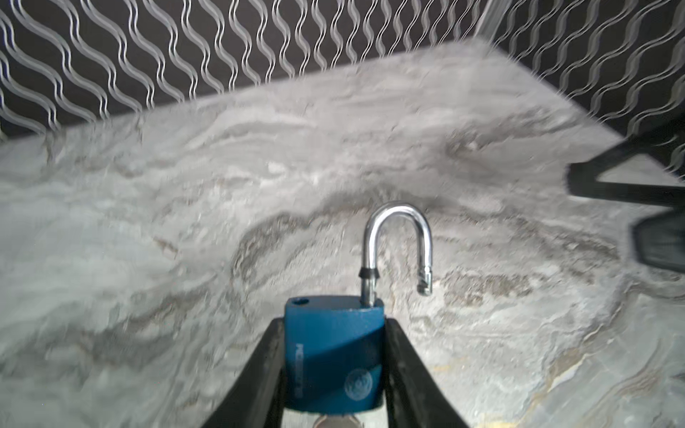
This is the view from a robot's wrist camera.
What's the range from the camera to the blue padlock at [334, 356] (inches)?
Its depth is about 3.3 in.
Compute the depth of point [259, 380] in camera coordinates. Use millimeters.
It's about 65 mm away.
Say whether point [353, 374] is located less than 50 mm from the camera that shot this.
no
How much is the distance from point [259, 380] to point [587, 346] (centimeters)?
It comes to 39.5 cm.
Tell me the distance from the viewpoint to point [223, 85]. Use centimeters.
Around 52.7 cm.
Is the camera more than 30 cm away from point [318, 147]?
yes
